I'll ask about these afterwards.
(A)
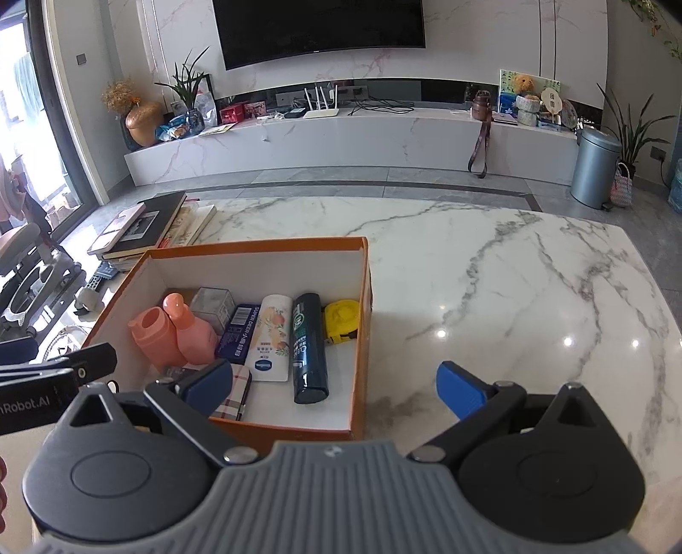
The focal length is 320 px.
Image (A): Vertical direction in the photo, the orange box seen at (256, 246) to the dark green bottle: down.
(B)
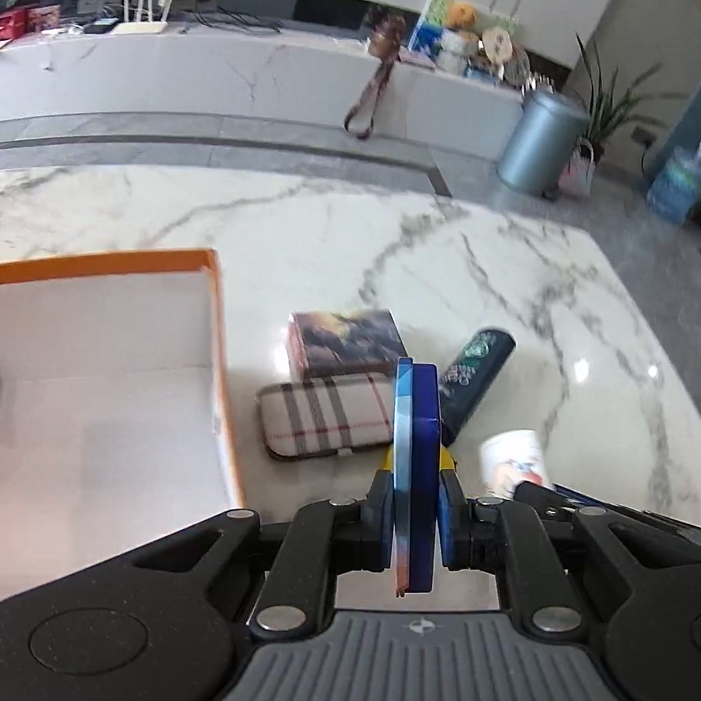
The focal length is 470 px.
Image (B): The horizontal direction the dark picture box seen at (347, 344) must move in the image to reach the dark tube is right.
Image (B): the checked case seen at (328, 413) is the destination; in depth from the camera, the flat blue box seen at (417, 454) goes farther
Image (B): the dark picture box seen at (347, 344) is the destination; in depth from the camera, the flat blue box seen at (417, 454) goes farther
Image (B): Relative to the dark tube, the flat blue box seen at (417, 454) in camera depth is closer.
